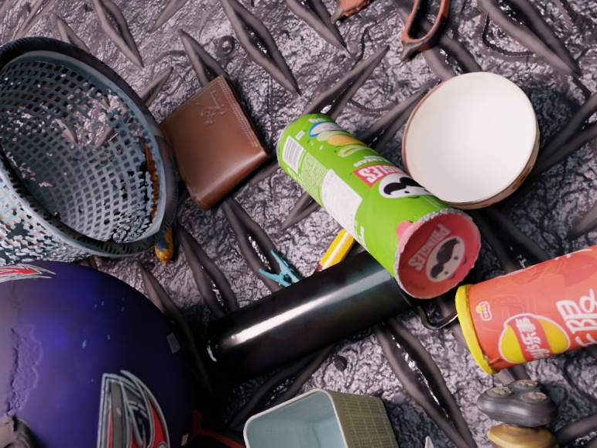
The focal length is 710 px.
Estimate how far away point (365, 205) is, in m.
0.566
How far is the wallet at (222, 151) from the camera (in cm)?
77.6
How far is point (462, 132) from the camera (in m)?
0.575
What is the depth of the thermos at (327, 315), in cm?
64.4
